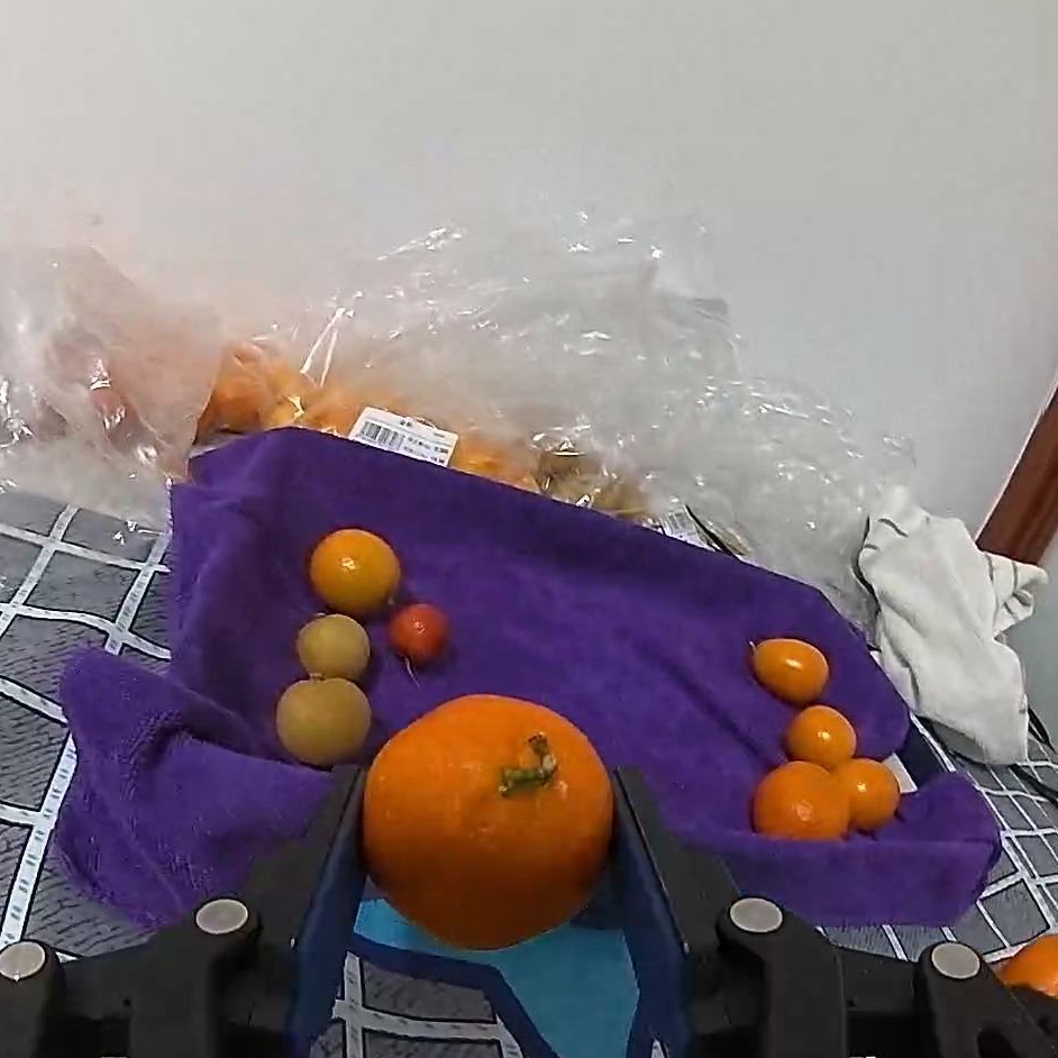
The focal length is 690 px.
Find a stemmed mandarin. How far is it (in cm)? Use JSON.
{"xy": [485, 817], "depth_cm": 9.3}
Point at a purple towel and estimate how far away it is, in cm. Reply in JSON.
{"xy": [587, 591], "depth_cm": 35.0}
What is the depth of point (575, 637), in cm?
31.3
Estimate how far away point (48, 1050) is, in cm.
5.2
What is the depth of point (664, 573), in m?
0.36
